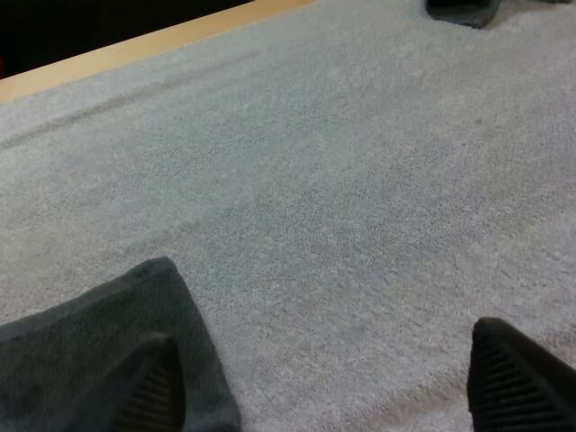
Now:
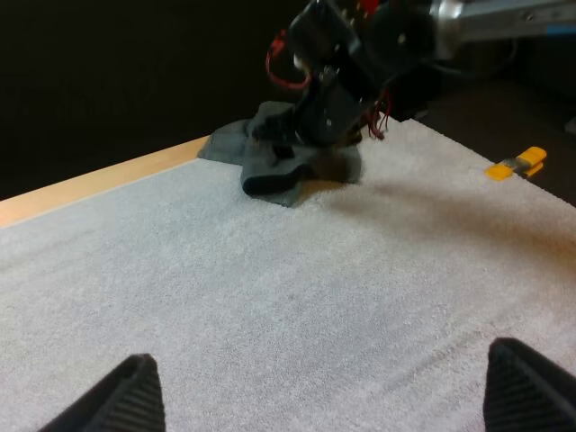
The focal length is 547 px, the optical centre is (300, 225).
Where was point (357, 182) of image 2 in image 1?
[572, 2]
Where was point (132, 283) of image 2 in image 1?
[297, 101]
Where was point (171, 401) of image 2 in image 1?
[333, 214]
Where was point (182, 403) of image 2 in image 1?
[344, 217]
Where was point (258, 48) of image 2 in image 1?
out of view
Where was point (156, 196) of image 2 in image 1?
[325, 21]
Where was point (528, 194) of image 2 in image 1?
out of view
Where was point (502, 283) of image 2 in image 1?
out of view
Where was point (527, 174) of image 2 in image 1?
out of view
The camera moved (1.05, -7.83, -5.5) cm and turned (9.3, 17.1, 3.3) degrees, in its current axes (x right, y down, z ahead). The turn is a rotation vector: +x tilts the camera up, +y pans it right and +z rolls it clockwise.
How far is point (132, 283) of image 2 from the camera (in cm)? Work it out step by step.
In image 1: (297, 101)
Lens distortion: small
Without the rotation = (297, 101) rotated by (-9.3, -17.1, -3.3) degrees = (125, 194)
Parallax in y = 194 − 283 = -89 px
Pixels from centre = 194 − 225 = -31 px
Depth = (focal length × move down − pixels from centre × move ahead) / parallax = (547 × (-7.83) − (-31) × (-5.5)) / (-89) = (-4283.01 − 170.5) / (-89) = -4453.51 / (-89) = 50.0 cm
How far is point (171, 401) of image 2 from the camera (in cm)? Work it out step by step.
In image 1: (333, 214)
Lens distortion: small
Without the rotation = (333, 214) rotated by (-9.3, -17.1, -3.3) degrees = (168, 308)
Parallax in y = 308 − 401 = -93 px
Pixels from centre = 308 − 225 = 83 px
Depth = (focal length × move down − pixels from centre × move ahead) / parallax = (547 × (-7.83) − 83 × (-5.5)) / (-93) = (-4283.01 − (-456.5)) / (-93) = -3826.51 / (-93) = 41.1 cm
